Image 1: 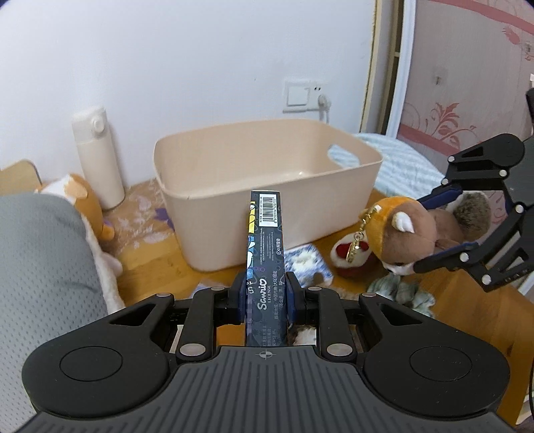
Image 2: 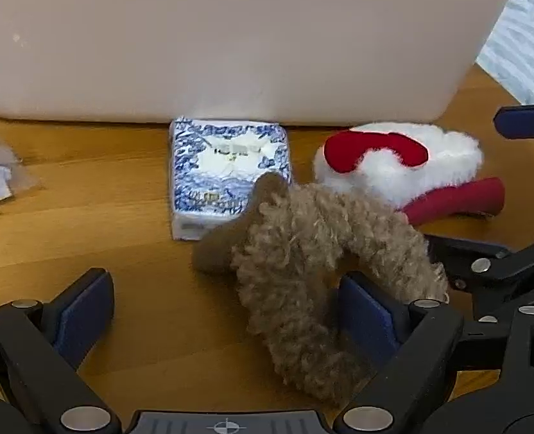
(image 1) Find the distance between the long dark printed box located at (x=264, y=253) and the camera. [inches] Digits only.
5.4
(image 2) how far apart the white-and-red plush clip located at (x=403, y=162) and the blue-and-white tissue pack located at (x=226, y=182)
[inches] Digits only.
2.7
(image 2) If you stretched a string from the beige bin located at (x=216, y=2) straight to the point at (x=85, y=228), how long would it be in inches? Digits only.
4.0
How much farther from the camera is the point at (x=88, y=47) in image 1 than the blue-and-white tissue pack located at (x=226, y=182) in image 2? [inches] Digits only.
2.7
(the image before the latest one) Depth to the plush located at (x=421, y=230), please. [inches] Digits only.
6.9
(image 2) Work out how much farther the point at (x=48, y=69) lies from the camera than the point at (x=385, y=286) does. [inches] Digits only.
1.5
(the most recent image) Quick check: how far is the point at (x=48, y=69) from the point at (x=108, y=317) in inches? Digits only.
4.3
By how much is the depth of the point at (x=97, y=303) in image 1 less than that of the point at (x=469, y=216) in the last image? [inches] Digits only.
3.3
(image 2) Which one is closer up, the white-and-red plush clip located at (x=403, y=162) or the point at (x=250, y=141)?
white-and-red plush clip located at (x=403, y=162)
